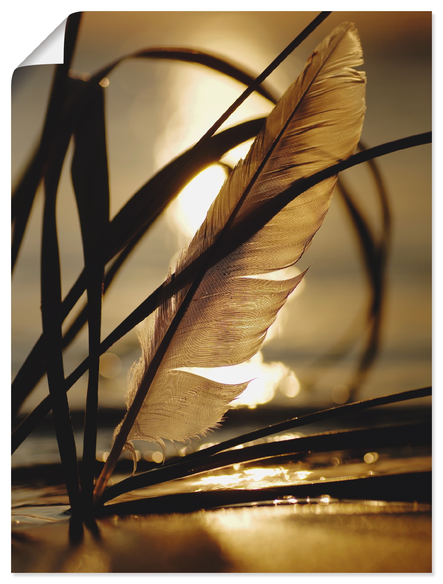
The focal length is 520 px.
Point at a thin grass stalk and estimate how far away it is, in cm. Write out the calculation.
Location: (94, 265)
Opposite edges: (88, 507), (100, 87)
Span in pixels = √((100 - 88)² + (507 - 87)²) = 420 px
Actual span ≈ 12.0 cm
Depth = focal length × actual span / span in pixels = 520 × 12.0 / 420 = 14.9 cm
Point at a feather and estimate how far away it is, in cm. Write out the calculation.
Location: (273, 247)
Opposite edges: (151, 440), (355, 28)
Span in pixels = √((355 - 151)² + (440 - 28)²) = 460 px
Actual span ≈ 12.6 cm
Depth = focal length × actual span / span in pixels = 520 × 12.6 / 460 = 14.2 cm
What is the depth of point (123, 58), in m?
0.151
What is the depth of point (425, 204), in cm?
15.0
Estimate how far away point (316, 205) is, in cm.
14.5
